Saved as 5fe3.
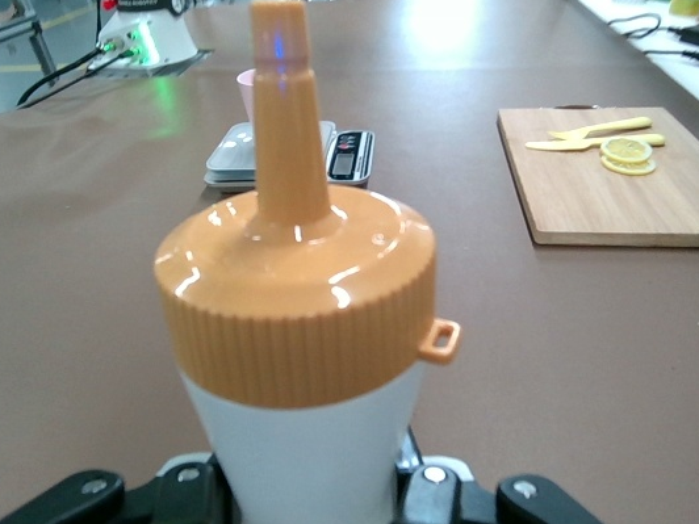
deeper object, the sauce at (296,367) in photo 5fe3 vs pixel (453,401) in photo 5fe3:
pixel (453,401) in photo 5fe3
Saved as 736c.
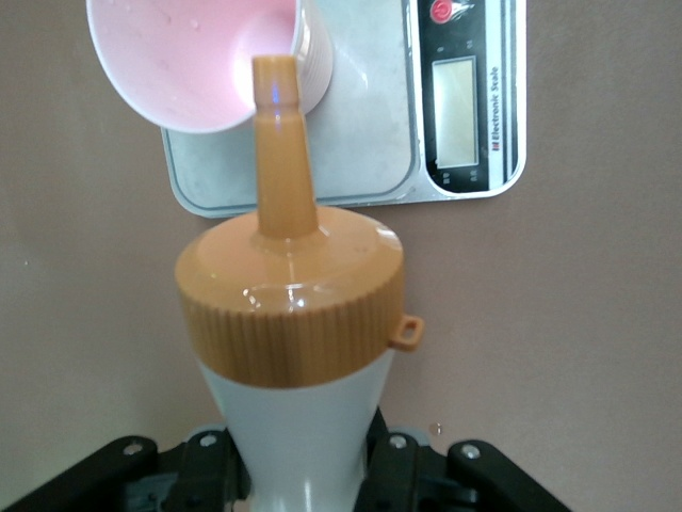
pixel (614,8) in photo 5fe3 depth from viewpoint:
130.0 cm
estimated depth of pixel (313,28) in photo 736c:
16.1 cm
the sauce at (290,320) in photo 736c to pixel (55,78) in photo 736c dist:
31.4 cm
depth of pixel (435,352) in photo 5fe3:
8.5 cm
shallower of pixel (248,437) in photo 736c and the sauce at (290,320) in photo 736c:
the sauce at (290,320) in photo 736c
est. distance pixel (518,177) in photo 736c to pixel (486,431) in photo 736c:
17.2 cm
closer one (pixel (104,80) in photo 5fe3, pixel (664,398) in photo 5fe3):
pixel (664,398) in photo 5fe3
